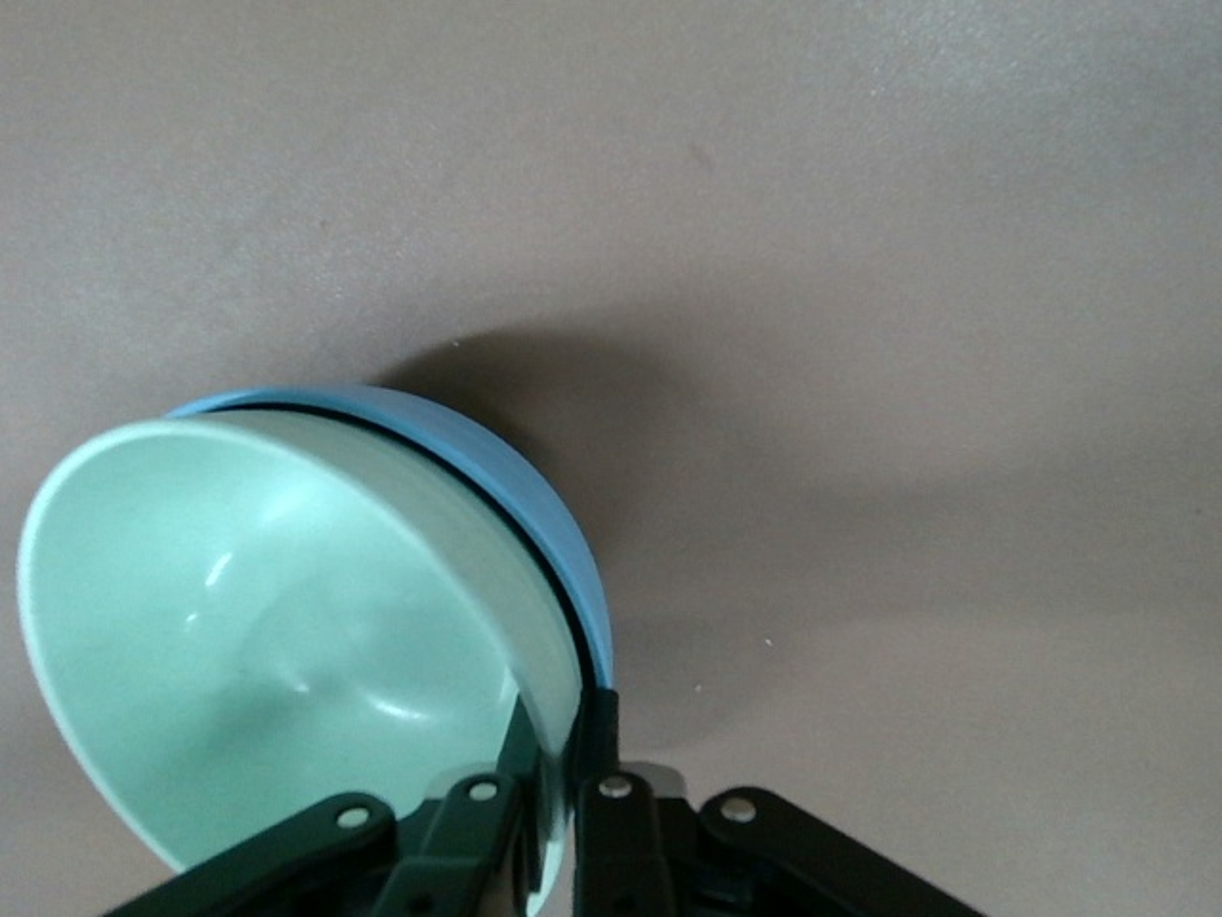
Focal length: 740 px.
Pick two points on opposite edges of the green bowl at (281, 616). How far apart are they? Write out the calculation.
Physical size ≈ 12.0 cm
Edge pixels: (24, 625), (576, 663)
Size in pixels = √((576 − 24)² + (663 − 625)²) = 553 px
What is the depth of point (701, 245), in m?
0.175
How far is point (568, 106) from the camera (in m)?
0.169
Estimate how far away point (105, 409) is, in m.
0.220
